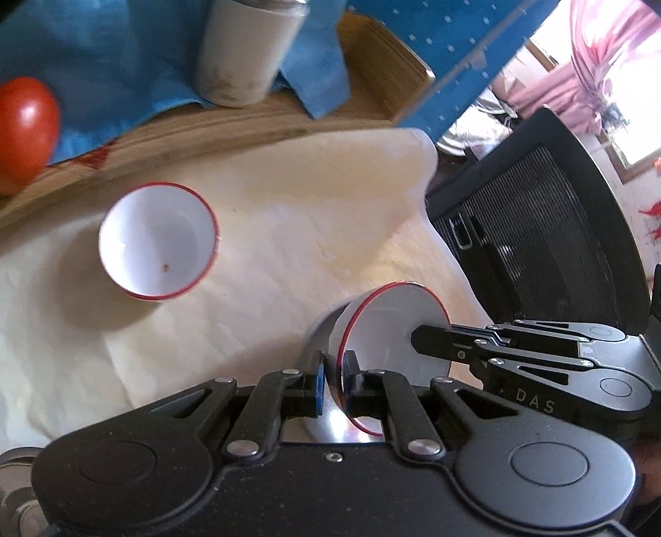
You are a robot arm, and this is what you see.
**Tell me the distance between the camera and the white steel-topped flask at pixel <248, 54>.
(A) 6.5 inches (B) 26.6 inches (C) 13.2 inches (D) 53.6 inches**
(A) 6.5 inches

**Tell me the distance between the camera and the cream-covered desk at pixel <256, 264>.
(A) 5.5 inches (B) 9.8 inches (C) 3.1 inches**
(B) 9.8 inches

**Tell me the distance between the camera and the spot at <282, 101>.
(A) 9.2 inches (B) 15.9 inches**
(A) 9.2 inches

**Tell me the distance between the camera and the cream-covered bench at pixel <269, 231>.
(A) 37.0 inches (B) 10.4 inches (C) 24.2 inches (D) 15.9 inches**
(B) 10.4 inches

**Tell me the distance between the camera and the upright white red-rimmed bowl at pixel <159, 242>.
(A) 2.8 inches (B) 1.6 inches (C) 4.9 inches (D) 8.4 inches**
(D) 8.4 inches

